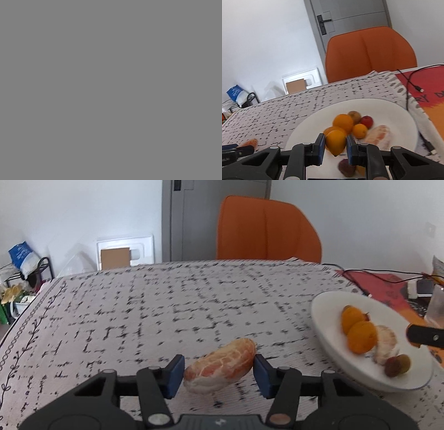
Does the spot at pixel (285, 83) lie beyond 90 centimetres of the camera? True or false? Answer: True
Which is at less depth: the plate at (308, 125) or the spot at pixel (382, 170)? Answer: Should be the spot at pixel (382, 170).
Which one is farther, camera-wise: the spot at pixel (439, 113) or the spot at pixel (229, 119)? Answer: It would be the spot at pixel (229, 119).
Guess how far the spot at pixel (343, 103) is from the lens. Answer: The spot at pixel (343, 103) sits about 30.6 centimetres away.
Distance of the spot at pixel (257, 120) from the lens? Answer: It's about 42.9 centimetres away.
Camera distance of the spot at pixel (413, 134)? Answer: Estimated at 17.5 centimetres.
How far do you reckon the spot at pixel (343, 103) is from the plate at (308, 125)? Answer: About 8.5 centimetres apart.
